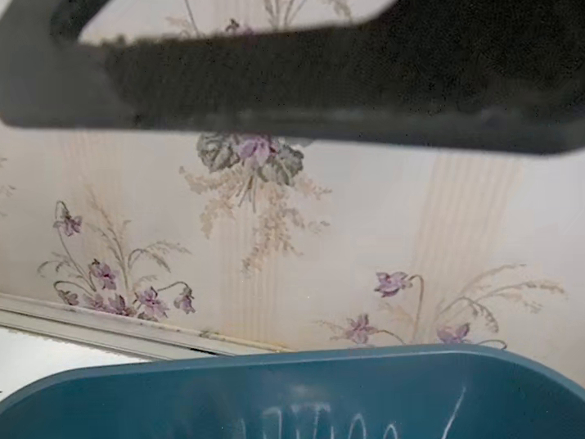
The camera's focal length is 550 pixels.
Which is the far one, the surface at (245, 369) or the surface at (41, 14)?
The surface at (245, 369).
the camera and the surface at (189, 163) less than 0.55 m apart? (Y/N)
Y.
What's the camera's distance to the surface at (259, 128) in m?
0.067 m.
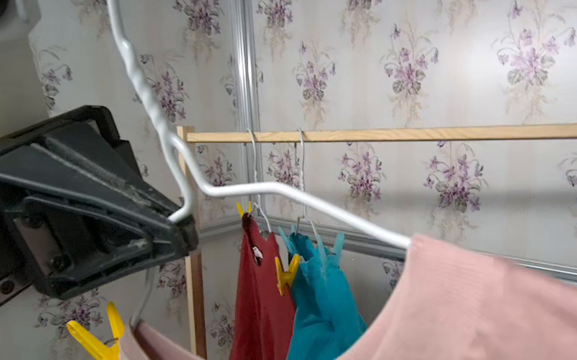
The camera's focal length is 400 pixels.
Which is the far one, the surface at (542, 216) or the surface at (250, 111)?
The surface at (250, 111).
the camera and the surface at (477, 53) less than 0.9 m apart? (Y/N)
Y.
What's the camera's distance to the surface at (391, 63) in m?
0.785 m.
